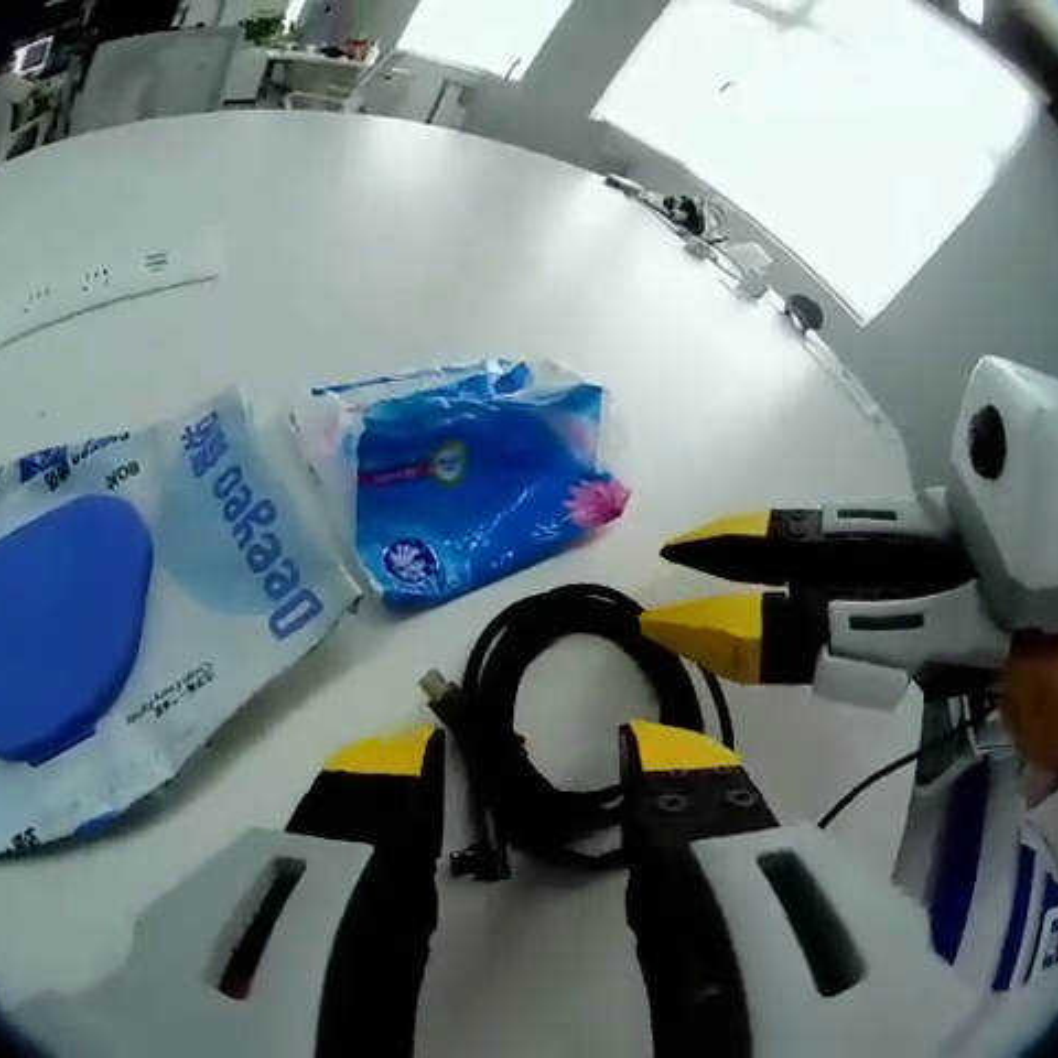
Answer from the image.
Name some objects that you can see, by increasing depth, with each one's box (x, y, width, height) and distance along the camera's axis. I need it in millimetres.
coiled black cable: [423, 584, 311, 295]; 122 mm
blue tissue packet: [313, 361, 315, 245]; 183 mm

